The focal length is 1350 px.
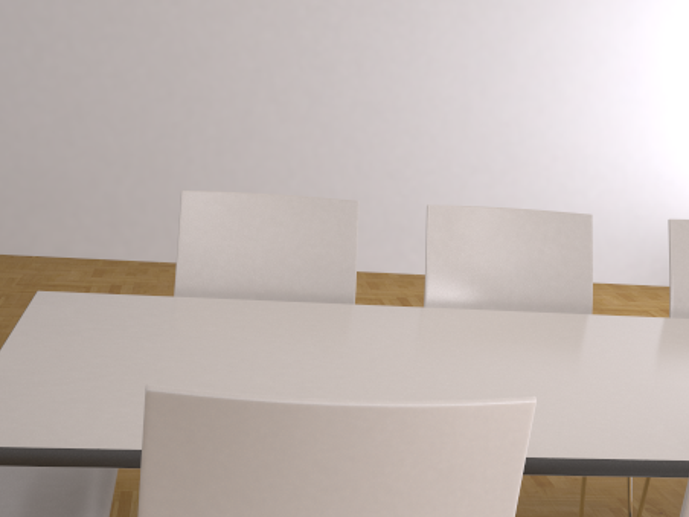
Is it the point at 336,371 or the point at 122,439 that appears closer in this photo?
the point at 122,439

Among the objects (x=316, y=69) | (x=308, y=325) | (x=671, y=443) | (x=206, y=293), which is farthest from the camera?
(x=316, y=69)

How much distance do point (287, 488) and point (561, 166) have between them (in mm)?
6753

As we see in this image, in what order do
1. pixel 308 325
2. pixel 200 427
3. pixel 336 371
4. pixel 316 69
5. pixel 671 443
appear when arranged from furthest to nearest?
pixel 316 69, pixel 308 325, pixel 336 371, pixel 671 443, pixel 200 427

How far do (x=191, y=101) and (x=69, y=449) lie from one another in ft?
19.7

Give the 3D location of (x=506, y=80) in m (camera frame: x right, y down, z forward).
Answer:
(0.98, -1.08, 8.10)

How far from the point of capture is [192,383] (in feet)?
8.10

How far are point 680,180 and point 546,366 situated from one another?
5845 mm

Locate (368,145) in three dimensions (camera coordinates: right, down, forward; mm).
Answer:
(142, -675, 8080)

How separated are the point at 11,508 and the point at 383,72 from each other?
5791mm

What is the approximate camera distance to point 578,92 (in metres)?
8.16

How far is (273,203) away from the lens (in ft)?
12.1

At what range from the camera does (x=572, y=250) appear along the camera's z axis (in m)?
3.74

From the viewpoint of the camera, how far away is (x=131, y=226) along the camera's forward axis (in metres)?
8.01

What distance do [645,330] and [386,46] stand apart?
5.01 meters

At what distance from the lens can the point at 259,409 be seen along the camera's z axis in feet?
5.29

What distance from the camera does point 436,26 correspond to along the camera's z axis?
26.3 ft

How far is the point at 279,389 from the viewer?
2462 mm

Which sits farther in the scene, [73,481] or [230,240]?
[230,240]

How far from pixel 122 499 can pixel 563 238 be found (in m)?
1.47

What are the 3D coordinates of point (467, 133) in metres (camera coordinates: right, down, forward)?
(0.74, -0.76, 8.13)

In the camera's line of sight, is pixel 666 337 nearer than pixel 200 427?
No

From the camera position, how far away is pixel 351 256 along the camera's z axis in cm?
366
